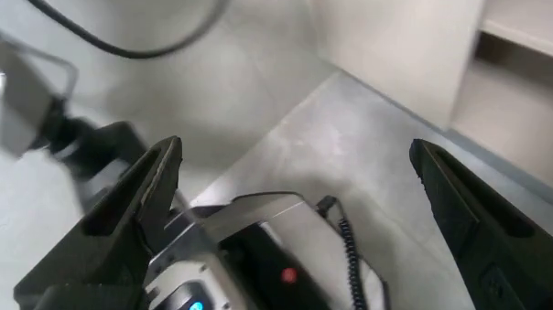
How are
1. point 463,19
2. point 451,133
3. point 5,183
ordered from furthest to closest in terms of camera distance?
point 451,133 > point 5,183 > point 463,19

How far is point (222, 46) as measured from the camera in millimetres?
740

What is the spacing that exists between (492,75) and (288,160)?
587mm

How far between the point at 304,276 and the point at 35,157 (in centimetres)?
58.3

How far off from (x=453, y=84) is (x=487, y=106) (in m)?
0.194

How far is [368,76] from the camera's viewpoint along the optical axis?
821 mm

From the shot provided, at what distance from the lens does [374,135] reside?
0.911 m

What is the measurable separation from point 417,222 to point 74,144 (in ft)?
2.506

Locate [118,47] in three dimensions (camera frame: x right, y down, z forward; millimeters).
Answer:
(-317, -217, 601)

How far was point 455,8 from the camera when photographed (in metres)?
0.455

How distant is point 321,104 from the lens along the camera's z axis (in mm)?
1020

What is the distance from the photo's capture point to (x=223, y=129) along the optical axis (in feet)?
3.009

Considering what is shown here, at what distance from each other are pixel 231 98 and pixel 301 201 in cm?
38.7

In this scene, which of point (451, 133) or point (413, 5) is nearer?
point (413, 5)

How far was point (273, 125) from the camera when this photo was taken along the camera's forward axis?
1042 millimetres

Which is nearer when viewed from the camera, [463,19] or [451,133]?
[463,19]

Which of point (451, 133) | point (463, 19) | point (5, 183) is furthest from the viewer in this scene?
point (451, 133)

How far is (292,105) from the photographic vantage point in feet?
3.396

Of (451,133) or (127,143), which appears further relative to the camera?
(451,133)

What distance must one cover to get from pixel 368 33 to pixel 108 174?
1.988 feet

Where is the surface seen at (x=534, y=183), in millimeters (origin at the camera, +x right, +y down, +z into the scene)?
(558, 62, 646)

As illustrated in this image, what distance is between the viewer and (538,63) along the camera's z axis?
2.282ft

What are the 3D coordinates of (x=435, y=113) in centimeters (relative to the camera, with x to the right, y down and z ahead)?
(37.2, -9.6, 70.0)
